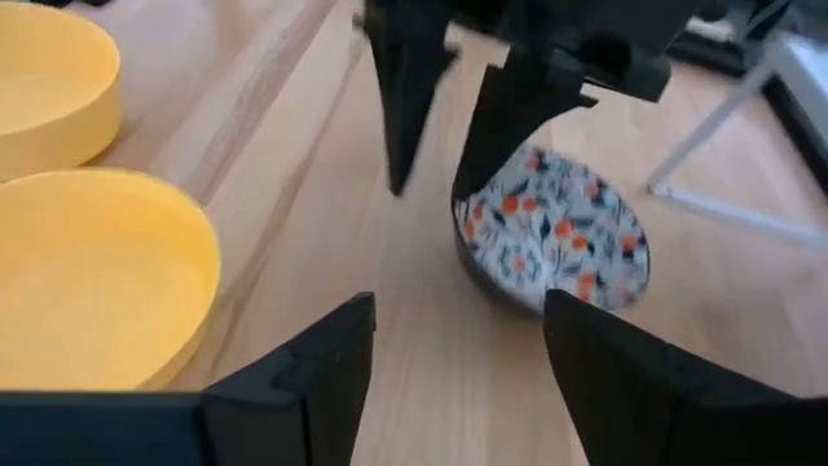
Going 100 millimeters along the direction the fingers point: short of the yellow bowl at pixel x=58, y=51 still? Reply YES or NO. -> YES
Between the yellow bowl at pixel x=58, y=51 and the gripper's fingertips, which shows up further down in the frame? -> The gripper's fingertips
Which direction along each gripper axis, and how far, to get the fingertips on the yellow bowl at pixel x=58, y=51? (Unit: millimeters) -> Left by 239 millimeters, up by 73 millimeters, forward by 193 millimeters
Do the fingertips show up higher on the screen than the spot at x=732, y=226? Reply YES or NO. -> NO
